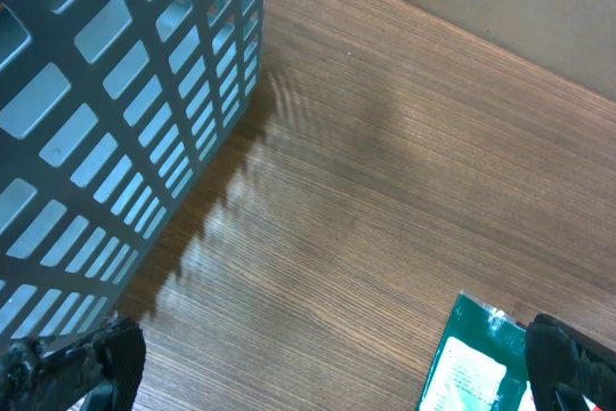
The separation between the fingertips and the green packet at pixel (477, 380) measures 10.2 inches.
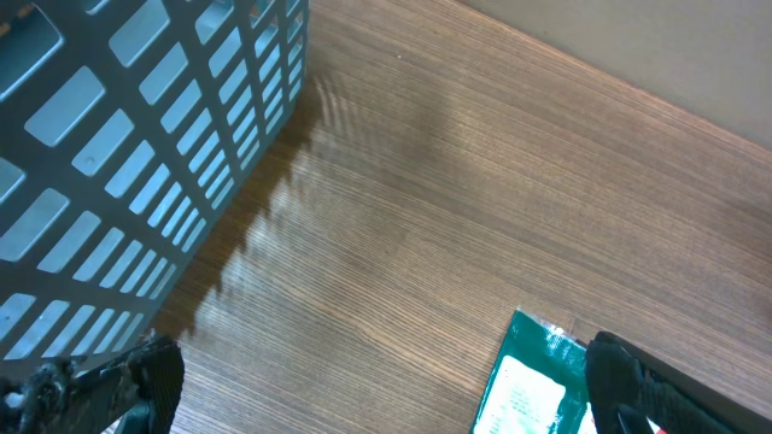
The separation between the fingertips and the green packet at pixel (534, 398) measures 10.2 inches.
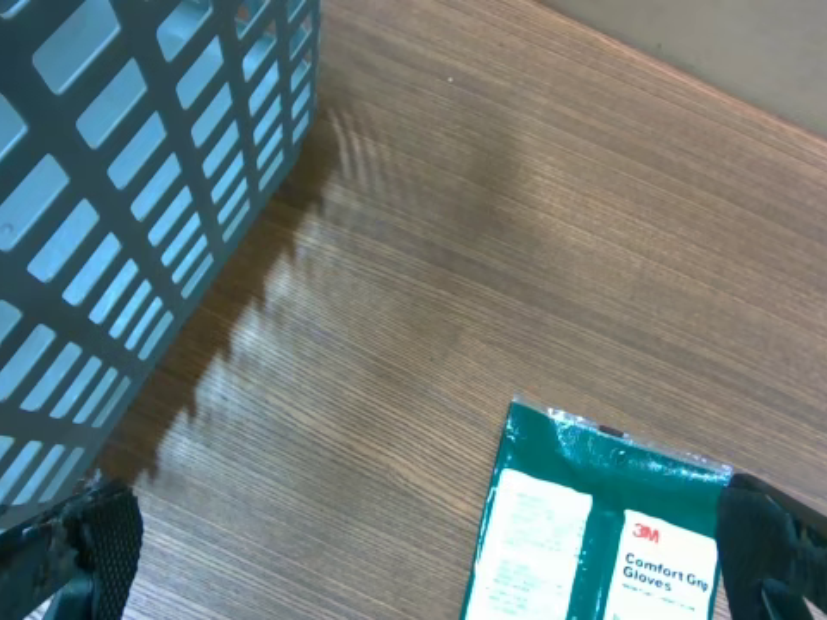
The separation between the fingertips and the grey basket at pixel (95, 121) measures 5.6 inches.
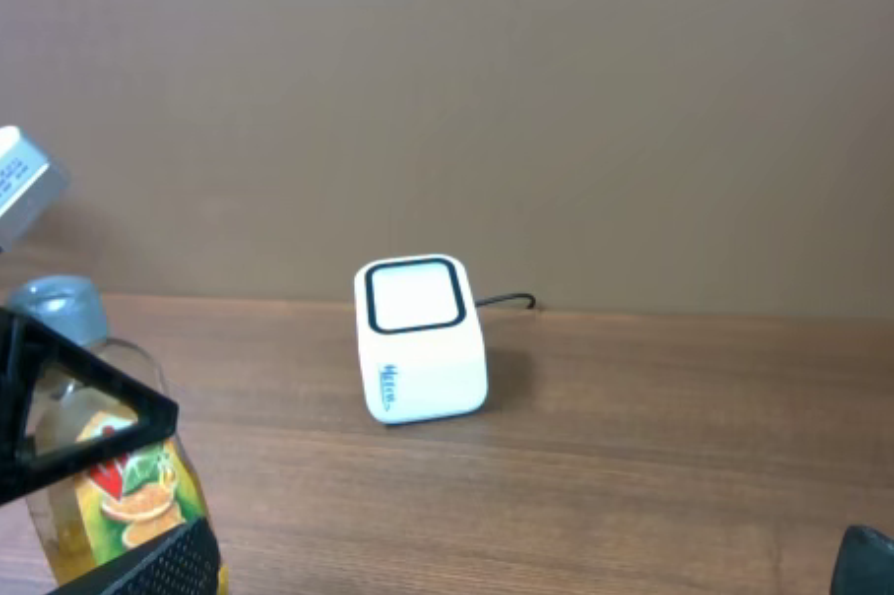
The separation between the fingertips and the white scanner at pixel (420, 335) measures 15.0 inches.
